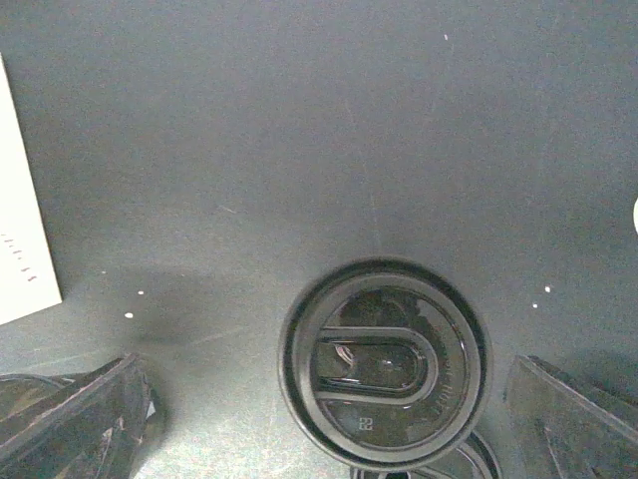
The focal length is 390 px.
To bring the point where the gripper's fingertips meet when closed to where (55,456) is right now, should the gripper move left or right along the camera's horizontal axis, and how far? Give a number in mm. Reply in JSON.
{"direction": "left", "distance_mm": 44}

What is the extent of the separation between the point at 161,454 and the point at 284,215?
180 millimetres

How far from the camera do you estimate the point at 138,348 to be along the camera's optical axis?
0.875ft

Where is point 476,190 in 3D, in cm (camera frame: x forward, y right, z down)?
(27.1, 11.2, -3.5)

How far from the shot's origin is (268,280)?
0.269 meters

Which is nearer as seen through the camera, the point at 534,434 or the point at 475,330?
the point at 534,434

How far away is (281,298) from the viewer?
0.876 ft

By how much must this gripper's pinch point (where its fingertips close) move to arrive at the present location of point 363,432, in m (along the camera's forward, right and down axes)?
(0.054, 0.016, 0.040)

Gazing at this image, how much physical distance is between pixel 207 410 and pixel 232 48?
0.263m

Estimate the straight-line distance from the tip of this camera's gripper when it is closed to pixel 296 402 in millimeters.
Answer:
73

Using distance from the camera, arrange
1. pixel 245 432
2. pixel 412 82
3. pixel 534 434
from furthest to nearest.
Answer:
pixel 412 82, pixel 245 432, pixel 534 434

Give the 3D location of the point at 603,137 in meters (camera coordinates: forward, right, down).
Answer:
(0.272, 0.204, -0.073)

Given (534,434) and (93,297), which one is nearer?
(534,434)

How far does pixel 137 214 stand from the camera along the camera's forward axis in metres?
0.281

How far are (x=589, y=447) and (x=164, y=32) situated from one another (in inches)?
13.72

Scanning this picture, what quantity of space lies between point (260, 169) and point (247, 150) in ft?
0.058

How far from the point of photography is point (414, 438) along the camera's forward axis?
14.8 cm

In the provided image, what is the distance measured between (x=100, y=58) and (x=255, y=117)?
0.135 m

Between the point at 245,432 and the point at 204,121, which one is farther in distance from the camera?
the point at 204,121

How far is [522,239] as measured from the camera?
0.265m

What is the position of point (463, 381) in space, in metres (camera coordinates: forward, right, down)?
(0.149, 0.057, 0.054)

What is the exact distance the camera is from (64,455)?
0.064 metres

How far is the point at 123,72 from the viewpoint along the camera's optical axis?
0.978ft

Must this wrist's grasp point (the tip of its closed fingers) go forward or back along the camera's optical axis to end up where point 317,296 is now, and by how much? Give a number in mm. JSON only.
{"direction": "forward", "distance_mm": 66}

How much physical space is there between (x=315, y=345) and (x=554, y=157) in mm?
229

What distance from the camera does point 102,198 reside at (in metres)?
0.284

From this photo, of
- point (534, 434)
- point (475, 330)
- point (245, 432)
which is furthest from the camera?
point (245, 432)
